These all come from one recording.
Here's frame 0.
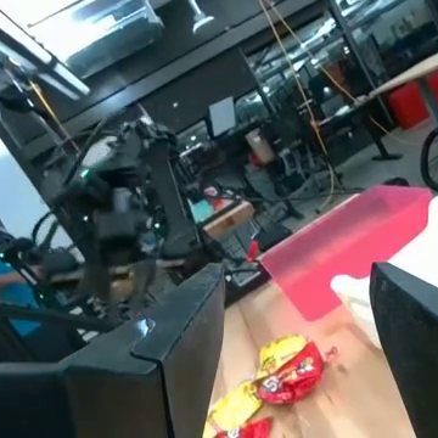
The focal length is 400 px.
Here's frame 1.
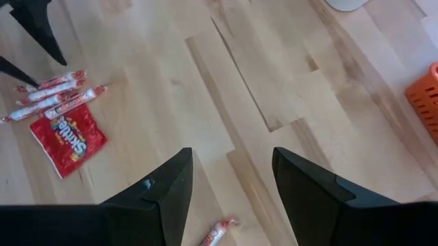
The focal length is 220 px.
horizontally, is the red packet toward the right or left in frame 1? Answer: left
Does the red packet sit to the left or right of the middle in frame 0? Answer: right
